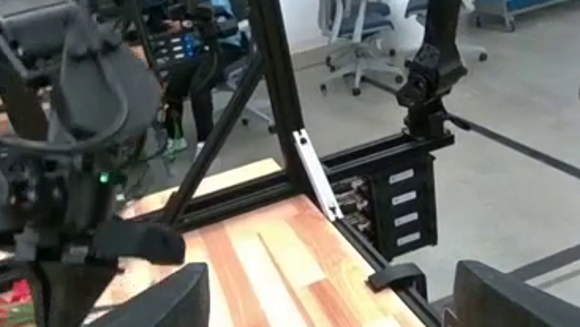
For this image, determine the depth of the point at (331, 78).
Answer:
Roughly 4.02 m
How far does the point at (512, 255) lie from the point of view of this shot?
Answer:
Roughly 1.94 m
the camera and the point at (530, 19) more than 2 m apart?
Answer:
Yes
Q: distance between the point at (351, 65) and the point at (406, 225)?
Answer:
Roughly 3.34 m
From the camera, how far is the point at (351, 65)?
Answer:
Roughly 4.11 m
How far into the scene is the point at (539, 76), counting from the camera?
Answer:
Roughly 3.64 m
